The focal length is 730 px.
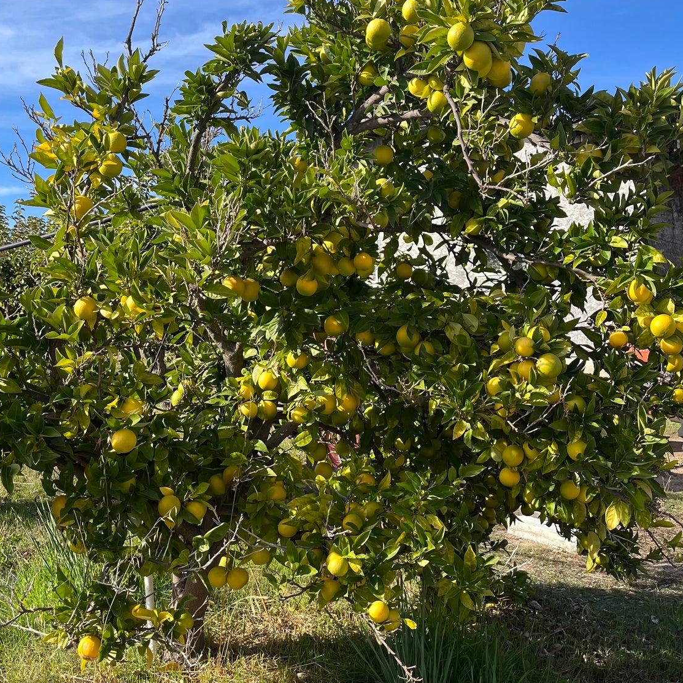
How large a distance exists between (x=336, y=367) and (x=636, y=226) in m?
1.20

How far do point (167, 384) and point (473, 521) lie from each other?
52.4 inches

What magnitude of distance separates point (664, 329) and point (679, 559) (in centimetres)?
119

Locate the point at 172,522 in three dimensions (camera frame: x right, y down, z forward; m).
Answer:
(-0.56, 0.60, 2.42)

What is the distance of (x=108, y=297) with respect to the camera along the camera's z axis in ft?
7.90

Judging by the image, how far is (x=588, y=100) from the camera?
106 inches

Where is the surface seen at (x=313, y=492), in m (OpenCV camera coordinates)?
(-0.12, 0.68, 3.31)

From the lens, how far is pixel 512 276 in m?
2.91

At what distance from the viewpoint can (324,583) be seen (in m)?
2.54

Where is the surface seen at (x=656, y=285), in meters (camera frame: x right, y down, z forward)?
(1.07, -0.19, 2.46)

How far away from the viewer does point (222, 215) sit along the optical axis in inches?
87.3

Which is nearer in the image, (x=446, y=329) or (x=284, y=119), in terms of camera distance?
(x=446, y=329)

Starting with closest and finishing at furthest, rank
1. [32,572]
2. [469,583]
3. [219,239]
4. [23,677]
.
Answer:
[219,239] → [469,583] → [23,677] → [32,572]

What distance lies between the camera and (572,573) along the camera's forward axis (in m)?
5.16

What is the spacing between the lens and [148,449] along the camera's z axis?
94.6 inches

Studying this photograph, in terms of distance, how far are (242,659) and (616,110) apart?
2838 millimetres

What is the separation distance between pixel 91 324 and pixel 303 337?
0.71 meters

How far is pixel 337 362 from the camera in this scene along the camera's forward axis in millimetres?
2700

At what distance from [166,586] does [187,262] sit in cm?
254

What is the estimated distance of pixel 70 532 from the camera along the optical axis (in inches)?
105

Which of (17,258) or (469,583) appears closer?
(469,583)

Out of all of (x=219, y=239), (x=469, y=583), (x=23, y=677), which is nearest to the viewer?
(x=219, y=239)

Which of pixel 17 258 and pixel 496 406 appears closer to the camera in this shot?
pixel 496 406
